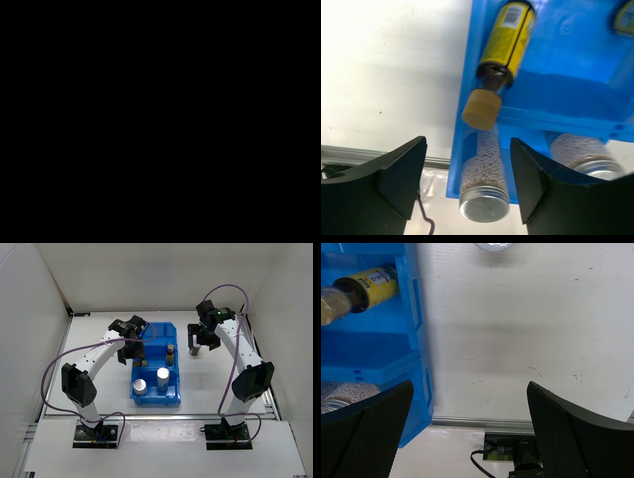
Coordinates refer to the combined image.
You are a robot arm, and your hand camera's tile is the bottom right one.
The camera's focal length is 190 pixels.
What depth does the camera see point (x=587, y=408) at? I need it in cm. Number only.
40.9

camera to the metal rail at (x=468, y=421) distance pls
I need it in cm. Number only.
45.0

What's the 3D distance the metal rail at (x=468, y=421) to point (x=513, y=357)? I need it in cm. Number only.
19.9

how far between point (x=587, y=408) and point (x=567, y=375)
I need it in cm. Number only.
10.7

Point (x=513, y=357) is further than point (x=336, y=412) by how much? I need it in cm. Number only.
26.5

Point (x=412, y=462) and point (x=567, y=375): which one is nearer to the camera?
point (x=567, y=375)

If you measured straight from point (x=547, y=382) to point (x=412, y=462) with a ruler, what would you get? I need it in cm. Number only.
44.4

